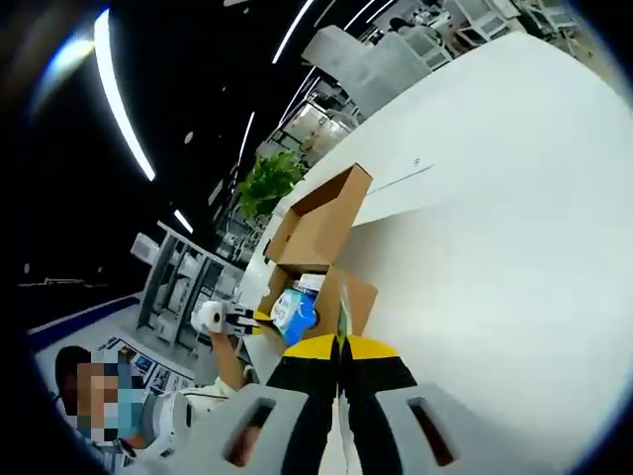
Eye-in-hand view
Q: I want to know how far the spot at pixel (x=250, y=195) is from the camera. Tell me briefly.
A: Estimated at 826mm.
Q: What is the direct line distance between the spot at pixel (x=477, y=90) and the spot at pixel (x=456, y=322)? Tell me briefly.
A: Roughly 490mm in a straight line.
Q: At what distance from the camera does the spot at pixel (x=477, y=90) appear? Tell me briefly.
A: The depth is 295mm.
Q: How far away from the viewer does the spot at pixel (x=353, y=257) sit? Tell me briefly.
A: About 412mm from the camera.
Q: Find the distance between the spot at pixel (x=250, y=195) and the spot at pixel (x=353, y=257). Tell me briefly.
A: Best guess: 616mm.
Q: I need to know which is nearer the camera, the spot at pixel (x=456, y=322) or the spot at pixel (x=384, y=332). Tell me briefly.
A: The spot at pixel (x=456, y=322).
Q: Report the depth value at the spot at pixel (x=293, y=318). Tell me briefly.
A: The spot at pixel (x=293, y=318) sits about 362mm away.
